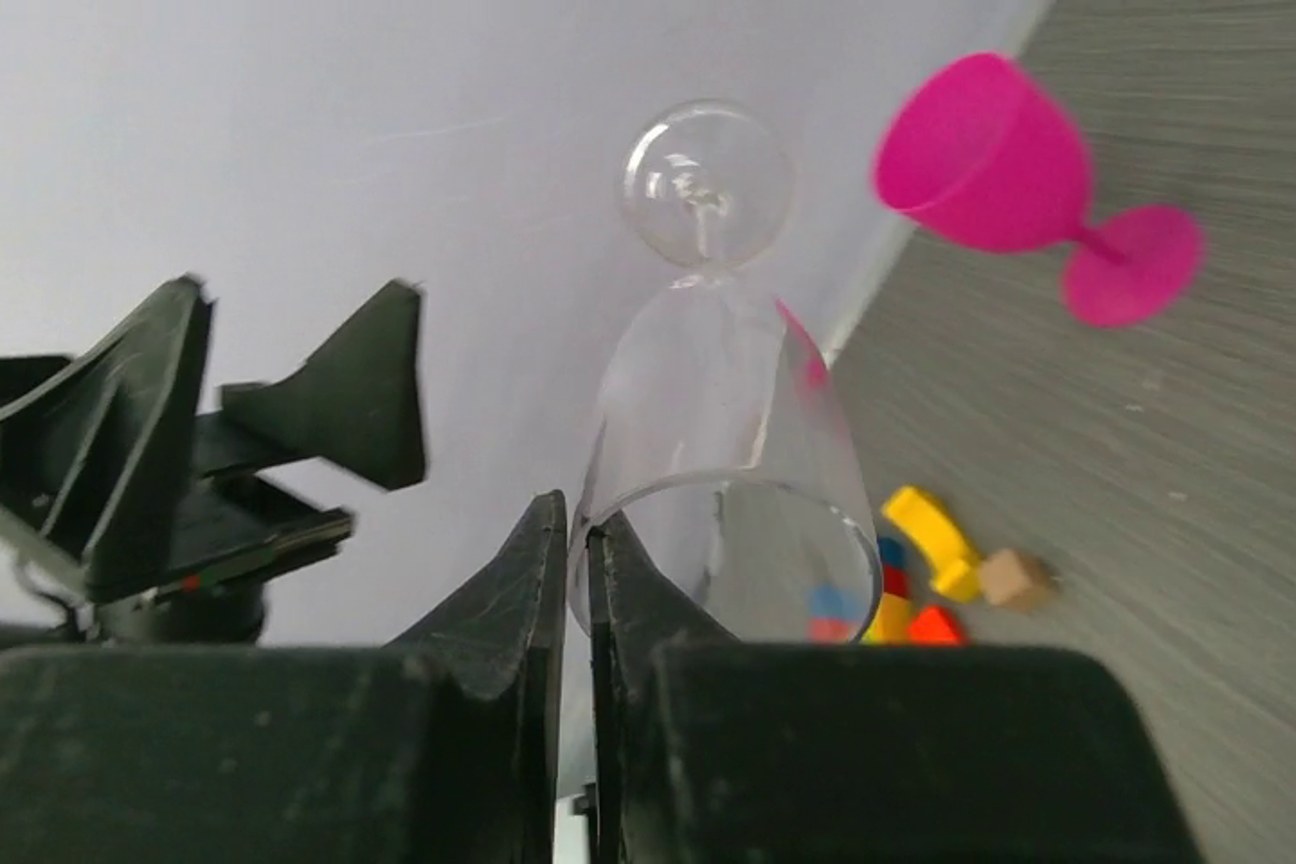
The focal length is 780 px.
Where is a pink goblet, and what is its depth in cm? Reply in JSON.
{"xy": [999, 170], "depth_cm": 35.4}
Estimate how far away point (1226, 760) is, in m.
0.340
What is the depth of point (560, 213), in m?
0.622
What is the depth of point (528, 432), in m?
0.700
